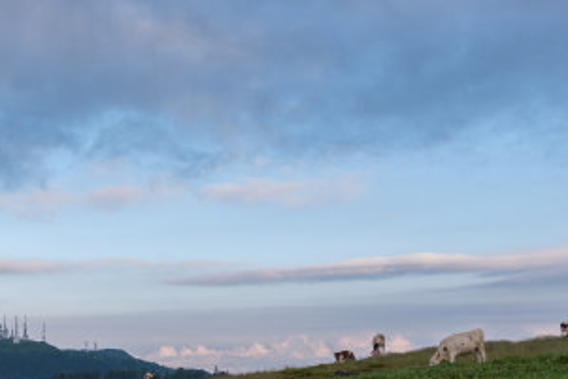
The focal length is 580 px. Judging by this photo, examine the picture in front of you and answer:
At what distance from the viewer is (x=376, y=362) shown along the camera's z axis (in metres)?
43.8

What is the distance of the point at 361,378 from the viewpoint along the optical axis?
2310 cm

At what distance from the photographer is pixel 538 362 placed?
2342 centimetres

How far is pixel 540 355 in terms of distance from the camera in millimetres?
26589

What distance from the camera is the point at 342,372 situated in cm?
3967

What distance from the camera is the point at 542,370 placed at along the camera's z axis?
21.2 meters
